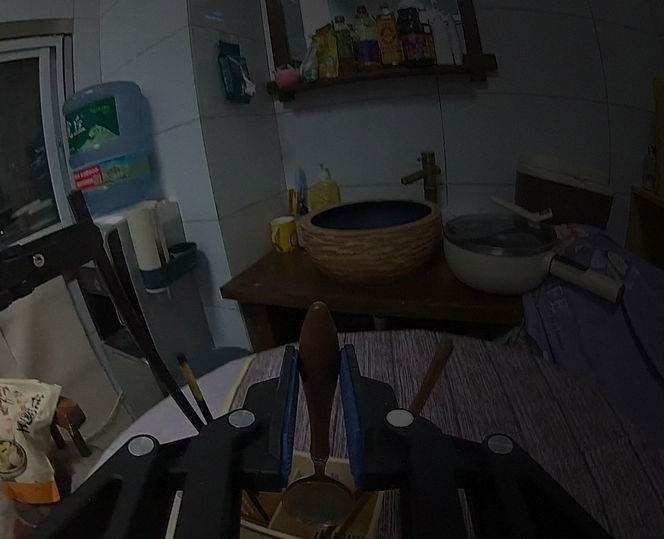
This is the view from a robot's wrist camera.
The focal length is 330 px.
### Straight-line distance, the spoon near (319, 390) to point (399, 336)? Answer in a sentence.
It's about 50.2 centimeters.

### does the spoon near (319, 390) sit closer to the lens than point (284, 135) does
yes

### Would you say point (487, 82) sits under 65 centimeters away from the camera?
no

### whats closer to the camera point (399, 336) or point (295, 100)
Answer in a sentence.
The nearer one is point (399, 336).

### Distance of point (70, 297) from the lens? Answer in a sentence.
I'd say 86.9 centimeters.

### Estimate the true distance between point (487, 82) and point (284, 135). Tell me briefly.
approx 74.3 centimeters

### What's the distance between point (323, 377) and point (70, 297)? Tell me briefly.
Somewhere around 116.5 centimeters.

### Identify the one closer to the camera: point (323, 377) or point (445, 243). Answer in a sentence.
Point (323, 377) is in front.

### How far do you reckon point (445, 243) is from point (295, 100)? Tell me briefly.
Straight line: 75.5 centimeters.

